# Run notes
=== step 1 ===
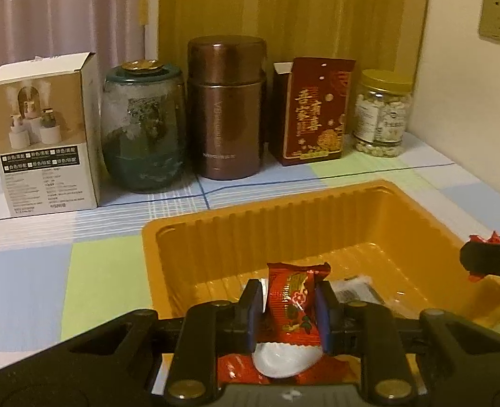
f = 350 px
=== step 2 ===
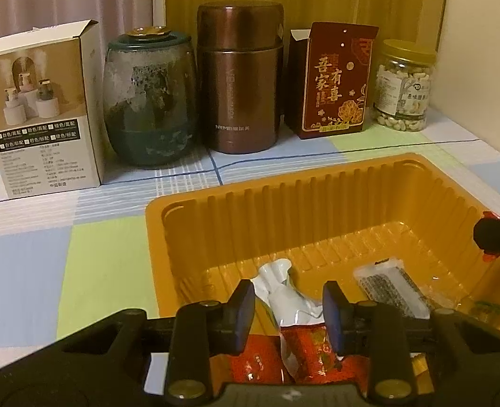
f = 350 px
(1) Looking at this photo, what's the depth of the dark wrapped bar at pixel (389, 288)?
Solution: 24.7 centimetres.
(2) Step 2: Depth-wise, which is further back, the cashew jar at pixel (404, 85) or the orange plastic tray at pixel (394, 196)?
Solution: The cashew jar.
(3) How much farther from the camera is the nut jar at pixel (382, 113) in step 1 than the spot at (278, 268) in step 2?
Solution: 26.6 centimetres.
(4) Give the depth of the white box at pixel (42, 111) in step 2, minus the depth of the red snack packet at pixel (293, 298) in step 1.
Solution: 18.4 centimetres.
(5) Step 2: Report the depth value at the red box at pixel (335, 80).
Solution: 45.3 centimetres.
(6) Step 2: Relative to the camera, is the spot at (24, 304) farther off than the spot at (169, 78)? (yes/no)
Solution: No.
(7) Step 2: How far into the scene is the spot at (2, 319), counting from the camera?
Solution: 23.8 centimetres.
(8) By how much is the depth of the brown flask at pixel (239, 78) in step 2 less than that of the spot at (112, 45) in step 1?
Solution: 71.2 centimetres.
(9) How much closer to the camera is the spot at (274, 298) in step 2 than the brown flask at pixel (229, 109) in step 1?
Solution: 21.3 centimetres.
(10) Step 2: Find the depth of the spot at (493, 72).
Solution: 46.6 centimetres.
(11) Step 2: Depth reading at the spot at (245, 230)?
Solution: 30.0 centimetres.
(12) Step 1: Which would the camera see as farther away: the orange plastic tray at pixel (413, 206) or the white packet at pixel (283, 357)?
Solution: The orange plastic tray.
